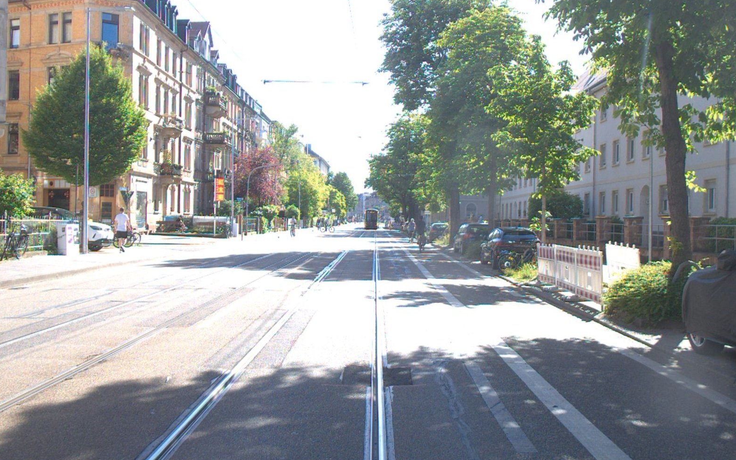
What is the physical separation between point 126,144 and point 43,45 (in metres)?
20.2

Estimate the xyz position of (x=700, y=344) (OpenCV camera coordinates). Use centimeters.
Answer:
(434, 142, 992)

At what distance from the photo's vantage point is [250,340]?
9666mm

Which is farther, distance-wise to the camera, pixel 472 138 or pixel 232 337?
pixel 472 138

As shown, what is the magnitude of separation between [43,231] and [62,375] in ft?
64.0

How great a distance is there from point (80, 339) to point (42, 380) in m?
2.30

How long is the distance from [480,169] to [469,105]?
3.04 meters

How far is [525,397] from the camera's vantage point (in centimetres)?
689

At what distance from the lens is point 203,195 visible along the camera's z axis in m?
74.3

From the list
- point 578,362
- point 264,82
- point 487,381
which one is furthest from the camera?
point 264,82

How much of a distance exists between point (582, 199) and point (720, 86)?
4062 cm

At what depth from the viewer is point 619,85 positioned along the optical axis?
51.5 ft

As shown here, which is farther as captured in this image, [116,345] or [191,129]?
[191,129]

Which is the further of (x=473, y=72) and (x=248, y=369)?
(x=473, y=72)

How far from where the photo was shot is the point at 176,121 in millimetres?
62178

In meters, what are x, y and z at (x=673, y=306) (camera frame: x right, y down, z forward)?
(4.90, 1.17, 12.21)

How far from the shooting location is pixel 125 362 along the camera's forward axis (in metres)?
8.10

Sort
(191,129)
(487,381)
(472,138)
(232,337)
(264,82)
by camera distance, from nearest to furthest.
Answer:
(487,381) < (232,337) < (264,82) < (472,138) < (191,129)

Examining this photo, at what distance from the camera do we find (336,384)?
7169mm

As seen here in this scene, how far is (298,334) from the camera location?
10260 millimetres

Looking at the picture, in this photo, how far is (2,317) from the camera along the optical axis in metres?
11.7

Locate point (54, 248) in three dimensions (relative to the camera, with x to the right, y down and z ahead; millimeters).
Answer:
(-10763, 605, 25883)

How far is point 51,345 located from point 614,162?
143 ft
